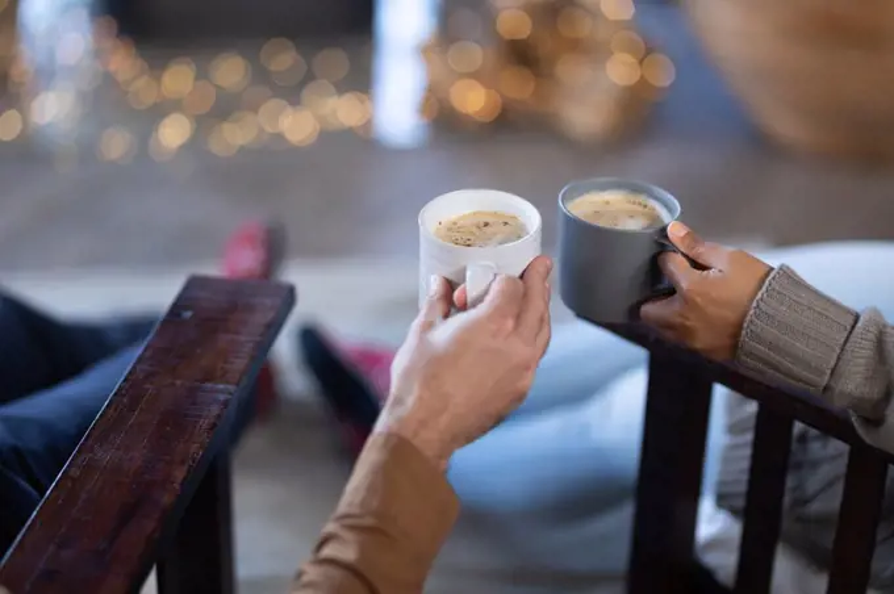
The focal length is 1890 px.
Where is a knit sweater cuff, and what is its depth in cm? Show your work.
Pixel: (794, 333)
Edges: (788, 267), (797, 385)
Apparent size = sqrt((797 - 788)^2 + (385 - 267)^2) = 118 px
Real size: about 8.2 cm
Distance from the camera = focal length * real size / apparent size = 1890 * 8.2 / 118 = 131.3 cm
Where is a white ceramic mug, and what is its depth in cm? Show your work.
Pixel: (475, 256)
Edges: (420, 262), (539, 220)
Apparent size = sqrt((539 - 420)^2 + (262 - 220)^2) = 126 px
Real size: about 8.6 cm
Distance from the camera = focal length * real size / apparent size = 1890 * 8.6 / 126 = 129.0 cm
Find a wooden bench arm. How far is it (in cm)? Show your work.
Pixel: (755, 388)
Edges: (605, 327), (892, 456)
Apparent size = sqrt((892 - 605)^2 + (456 - 327)^2) = 315 px
Real size: about 22.1 cm
Distance from the camera = focal length * real size / apparent size = 1890 * 22.1 / 315 = 132.6 cm
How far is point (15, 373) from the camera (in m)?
1.50
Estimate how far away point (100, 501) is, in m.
1.25
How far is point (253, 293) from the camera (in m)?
1.48
